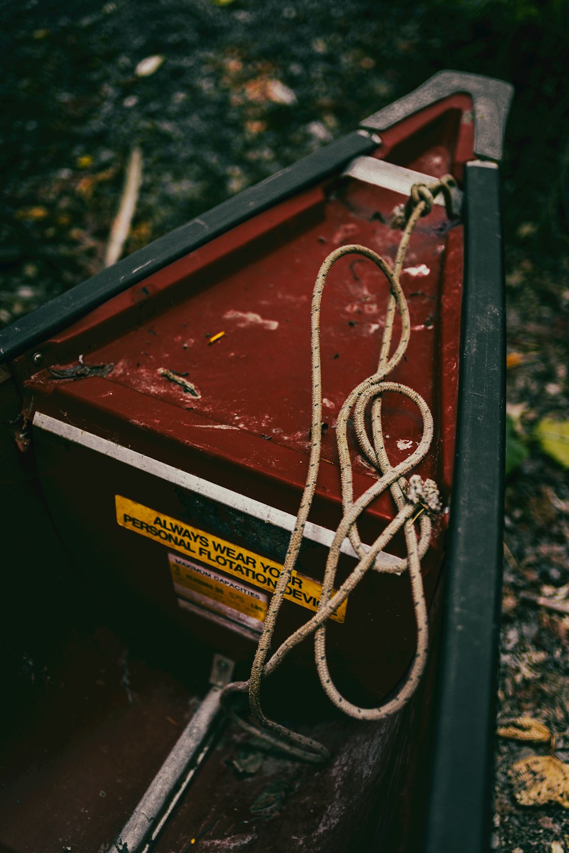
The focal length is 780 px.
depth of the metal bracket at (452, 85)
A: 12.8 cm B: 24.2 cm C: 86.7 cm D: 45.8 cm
C
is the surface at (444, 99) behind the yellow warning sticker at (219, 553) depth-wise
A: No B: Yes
B
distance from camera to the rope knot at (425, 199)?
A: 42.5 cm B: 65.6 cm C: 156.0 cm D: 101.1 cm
B
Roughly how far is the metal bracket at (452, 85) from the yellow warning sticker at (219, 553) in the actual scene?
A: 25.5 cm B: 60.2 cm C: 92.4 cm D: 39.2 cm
B
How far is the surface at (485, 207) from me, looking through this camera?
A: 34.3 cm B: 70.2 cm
B
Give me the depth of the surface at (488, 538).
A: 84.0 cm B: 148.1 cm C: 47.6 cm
C
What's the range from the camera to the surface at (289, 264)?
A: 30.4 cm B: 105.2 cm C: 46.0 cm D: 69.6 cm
D
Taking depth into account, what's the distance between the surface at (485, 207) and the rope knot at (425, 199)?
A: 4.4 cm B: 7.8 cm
B
